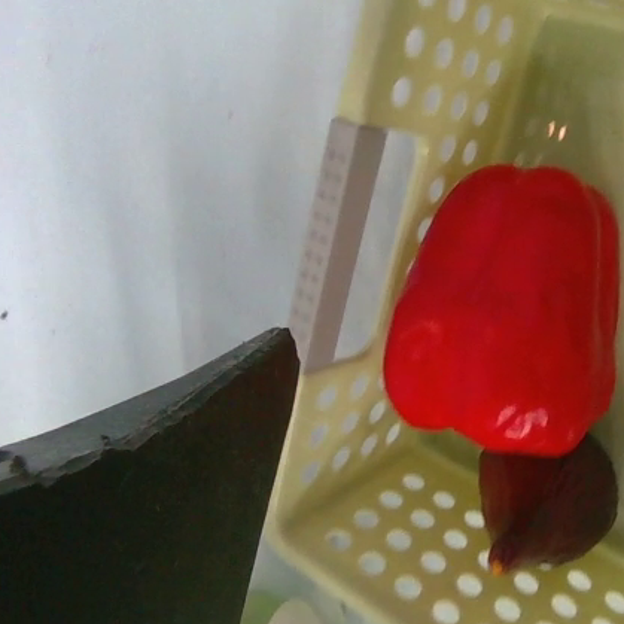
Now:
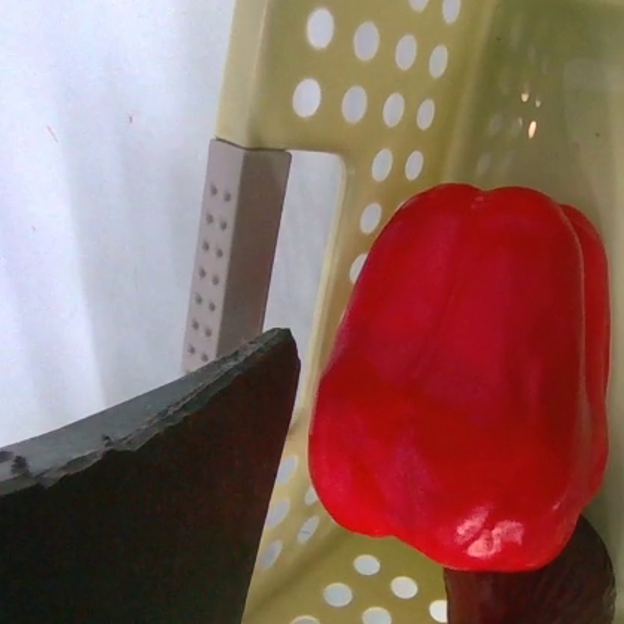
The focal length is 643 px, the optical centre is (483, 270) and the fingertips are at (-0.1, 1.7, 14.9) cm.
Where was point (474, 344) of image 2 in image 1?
[517, 279]
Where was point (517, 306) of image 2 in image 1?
[551, 251]
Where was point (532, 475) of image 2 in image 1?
[556, 379]
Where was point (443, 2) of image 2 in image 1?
[498, 27]
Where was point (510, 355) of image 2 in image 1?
[543, 287]
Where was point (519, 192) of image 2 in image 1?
[552, 172]
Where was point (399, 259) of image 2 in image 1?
[459, 218]
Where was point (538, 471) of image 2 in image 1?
[560, 375]
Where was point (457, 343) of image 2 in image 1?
[504, 278]
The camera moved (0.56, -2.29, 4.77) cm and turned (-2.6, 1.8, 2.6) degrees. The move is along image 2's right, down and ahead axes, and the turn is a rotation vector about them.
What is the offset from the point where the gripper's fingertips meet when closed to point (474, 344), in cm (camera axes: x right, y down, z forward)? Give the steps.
In image 1: (517, 279)
Lens distortion: small
Corrected for the turn = (517, 279) rotated by (2.6, -1.8, -2.6) degrees = (496, 249)
Disparity in y = 249 - 344 = -95 px
Pixels from centre = 249 - 270 = -21 px
Depth = (focal length × move down - pixels from centre × move ahead) / disparity = (643 × (-2.29) - (-21) × 4.77) / (-95) = (-1472.47 - (-100.17)) / (-95) = -1372.3 / (-95) = 14.4 cm
Right of the camera = (x - centre x) × depth / focal length = (474 - 483) × 14.4 / 643 = -0.2 cm
Down from the camera = (y - centre y) × depth / focal length = (344 - 270) × 14.4 / 643 = 1.7 cm
From the fingertips = (right, down, depth) - fingertips = (-0.2, 1.7, 14.4) - (-0.1, 1.7, 14.9) = (-0.1, 0.0, -0.5) cm
Between the fingers? yes
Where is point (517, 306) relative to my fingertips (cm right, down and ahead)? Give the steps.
In image 1: (551, 251)
Lens distortion: small
Corrected for the turn = (551, 251) rotated by (2.6, -1.8, -2.6) degrees = (529, 219)
Disparity in y = 219 - 306 = -87 px
Pixels from centre = 219 - 270 = -51 px
Depth = (focal length × move down - pixels from centre × move ahead) / disparity = (643 × (-2.29) - (-51) × 4.77) / (-87) = (-1472.47 - (-243.27)) / (-87) = -1229.2 / (-87) = 14.1 cm
Right of the camera = (x - centre x) × depth / focal length = (517 - 483) × 14.1 / 643 = 0.7 cm
Down from the camera = (y - centre y) × depth / focal length = (306 - 270) × 14.1 / 643 = 0.8 cm
From the fingertips = (right, down, depth) - fingertips = (0.7, 0.8, 14.1) - (-0.1, 1.7, 14.9) = (0.8, -0.9, -0.8) cm
Between the fingers? maybe
